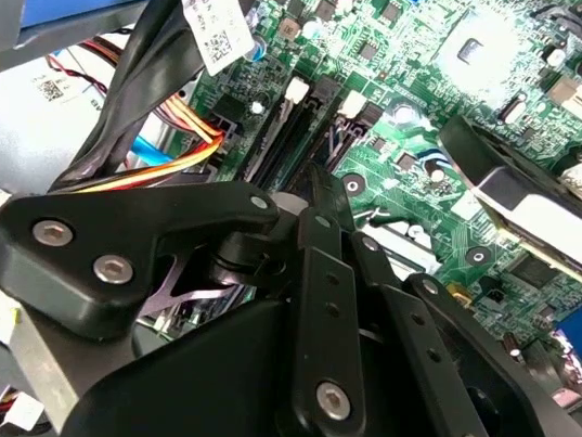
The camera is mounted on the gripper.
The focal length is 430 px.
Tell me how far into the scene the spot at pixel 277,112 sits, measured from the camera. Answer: approximately 6.5 in
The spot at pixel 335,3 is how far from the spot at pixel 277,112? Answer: approximately 1.7 in
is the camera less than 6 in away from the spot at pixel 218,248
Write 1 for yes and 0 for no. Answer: 1
